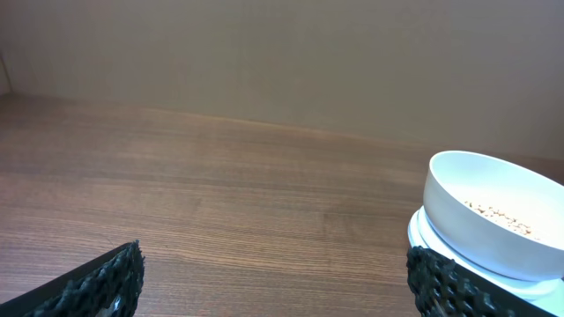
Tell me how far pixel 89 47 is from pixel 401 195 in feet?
2.059

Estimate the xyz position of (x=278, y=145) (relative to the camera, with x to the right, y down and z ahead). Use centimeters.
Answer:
(-0.7, -2.6, 53.6)

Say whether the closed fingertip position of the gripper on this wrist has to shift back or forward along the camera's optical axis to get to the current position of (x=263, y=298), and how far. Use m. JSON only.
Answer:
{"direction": "forward", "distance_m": 0.170}

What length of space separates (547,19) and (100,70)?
855mm

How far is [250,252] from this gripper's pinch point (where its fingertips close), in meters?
0.227

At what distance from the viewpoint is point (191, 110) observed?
606mm

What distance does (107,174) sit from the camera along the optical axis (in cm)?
38.9

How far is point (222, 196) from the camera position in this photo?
15.15 inches

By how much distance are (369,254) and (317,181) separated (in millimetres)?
148

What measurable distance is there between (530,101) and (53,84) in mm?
996

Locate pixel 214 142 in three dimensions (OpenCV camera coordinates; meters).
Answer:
(-0.121, -0.031, 0.511)

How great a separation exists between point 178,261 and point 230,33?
16.48 inches

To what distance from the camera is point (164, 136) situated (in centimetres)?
50.4

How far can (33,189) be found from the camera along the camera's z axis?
1.128ft

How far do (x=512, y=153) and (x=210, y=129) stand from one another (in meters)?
0.687

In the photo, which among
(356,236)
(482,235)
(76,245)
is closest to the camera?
(482,235)

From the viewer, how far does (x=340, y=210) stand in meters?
0.394

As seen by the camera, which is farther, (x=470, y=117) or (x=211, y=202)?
(x=470, y=117)

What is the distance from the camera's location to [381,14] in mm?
515

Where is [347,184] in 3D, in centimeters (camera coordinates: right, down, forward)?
(10.3, 4.0, 45.4)

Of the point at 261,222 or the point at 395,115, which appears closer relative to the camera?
the point at 261,222

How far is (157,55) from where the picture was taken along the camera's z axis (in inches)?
21.69

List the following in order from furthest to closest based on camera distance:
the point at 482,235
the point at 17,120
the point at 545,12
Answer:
the point at 545,12 → the point at 17,120 → the point at 482,235

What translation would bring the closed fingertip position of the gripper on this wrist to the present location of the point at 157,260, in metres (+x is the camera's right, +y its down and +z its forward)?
(-0.124, 0.067, 0.189)

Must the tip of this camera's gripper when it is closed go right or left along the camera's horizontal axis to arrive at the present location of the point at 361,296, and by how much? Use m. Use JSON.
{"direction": "right", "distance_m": 0.079}

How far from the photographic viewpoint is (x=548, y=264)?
0.242 metres

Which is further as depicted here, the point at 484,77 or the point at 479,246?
the point at 484,77
